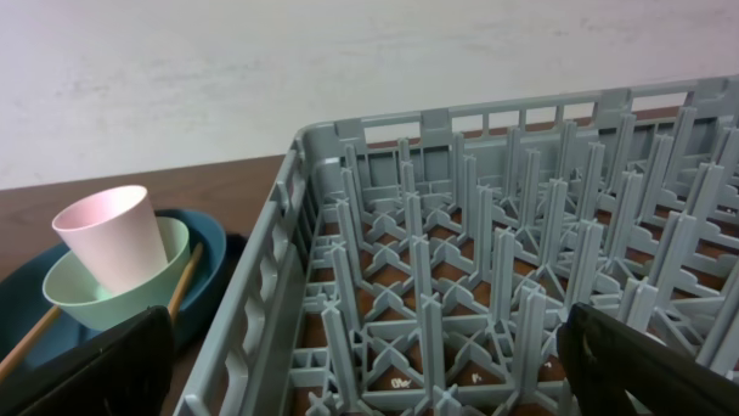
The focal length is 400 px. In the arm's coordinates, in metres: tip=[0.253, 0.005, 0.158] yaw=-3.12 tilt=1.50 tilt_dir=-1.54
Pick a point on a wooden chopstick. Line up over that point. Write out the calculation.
Wooden chopstick: at (17, 354)
Going straight down, the gripper lands: below the picture
Offset right in the picture ≈ -0.255 m
Offset up in the picture ≈ 0.114 m
Picture right, in the arm's axes = (cos(yaw), sin(yaw)) = (cos(-3.12), sin(-3.12)) = (-1.000, -0.022)
Picture up, in the arm's axes = (-sin(yaw), cos(yaw)) = (0.022, -1.000)
Move = offset right × picture right + offset up × picture up = -0.255 × (-1.000, -0.022) + 0.114 × (0.022, -1.000) = (0.258, -0.108) m
New position = tip + move = (0.253, 0.005) + (0.258, -0.108) = (0.511, -0.103) m
Distance to move = √(0.258² + (-0.108)²) = 0.280 m
Lined up to begin with (within 0.02 m)? 0.280 ≥ 0.02, so no
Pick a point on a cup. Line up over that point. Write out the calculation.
Cup: at (106, 228)
Going straight down, the gripper lands: below the picture
Offset right in the picture ≈ -0.217 m
Offset up in the picture ≈ 0.194 m
Picture right, in the arm's axes = (cos(yaw), sin(yaw)) = (cos(-3.12), sin(-3.12)) = (-1.000, -0.022)
Picture up, in the arm's axes = (-sin(yaw), cos(yaw)) = (0.022, -1.000)
Move = offset right × picture right + offset up × picture up = -0.217 × (-1.000, -0.022) + 0.194 × (0.022, -1.000) = (0.221, -0.189) m
New position = tip + move = (0.253, 0.005) + (0.221, -0.189) = (0.474, -0.184) m
Distance to move = √(0.221² + (-0.189)²) = 0.291 m
Lined up to begin with (within 0.02 m)? 0.291 ≥ 0.02, so no
